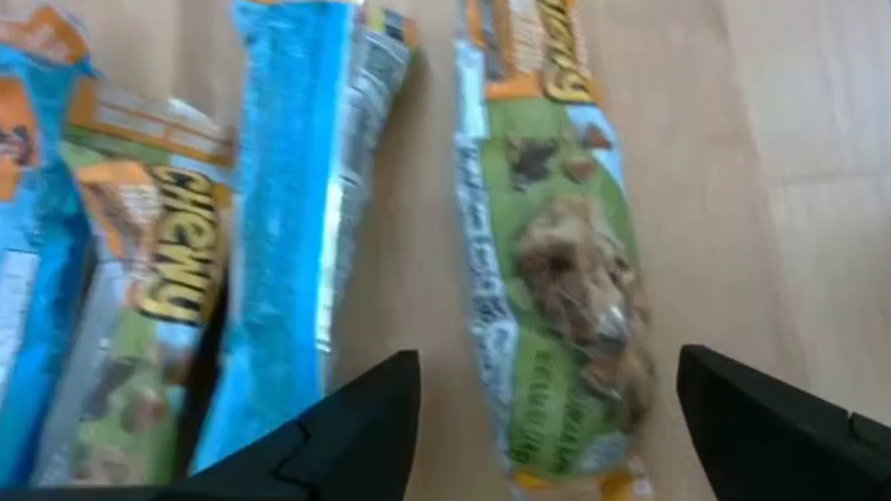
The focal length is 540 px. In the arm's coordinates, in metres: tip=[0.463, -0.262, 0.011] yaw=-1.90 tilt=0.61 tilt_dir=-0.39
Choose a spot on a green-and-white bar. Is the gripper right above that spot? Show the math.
Green-and-white bar: at (562, 265)
Going straight down, the gripper lands at: (545, 364)
Gap right in the image ≈ 0.000 m
Gap up in the image ≈ 0.015 m
Image right, in the arm's axes = (cos(yaw), sin(yaw)) = (cos(-1.90), sin(-1.90)) = (-0.323, -0.946)
Image up, in the arm's axes = (-sin(yaw), cos(yaw)) = (0.946, -0.323)
Move = gap right × image right + gap up × image up = 0.000 × (-0.323, -0.946) + 0.015 × (0.946, -0.323) = (0.014, -0.005) m
Goal = tip + move = (0.463, -0.262) + (0.014, -0.005) = (0.477, -0.267) m
Length of the move = √(0.014² + (-0.005)²) = 0.015 m
Lined up (within 0.02 m)? 0.015 < 0.02, so yes
